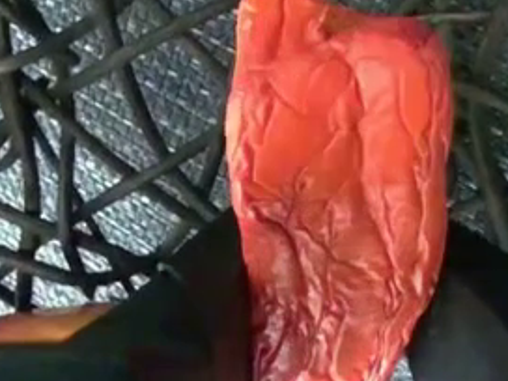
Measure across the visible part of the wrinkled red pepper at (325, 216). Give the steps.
Physical size ~ 2.5 cm
Edges: (238, 216), (445, 216)
Size in pixels = 445 - 238 = 207 px
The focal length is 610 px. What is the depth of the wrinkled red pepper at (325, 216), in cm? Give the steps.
Depth = focal length * physical size / size in pixels = 610 * 2.5 / 207 = 7.4 cm
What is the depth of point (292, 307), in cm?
7.5
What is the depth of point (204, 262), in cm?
7.5
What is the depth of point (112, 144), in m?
0.17
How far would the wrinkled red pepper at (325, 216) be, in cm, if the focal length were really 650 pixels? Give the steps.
Depth = focal length * physical size / size in pixels = 650 * 2.5 / 207 = 7.9 cm
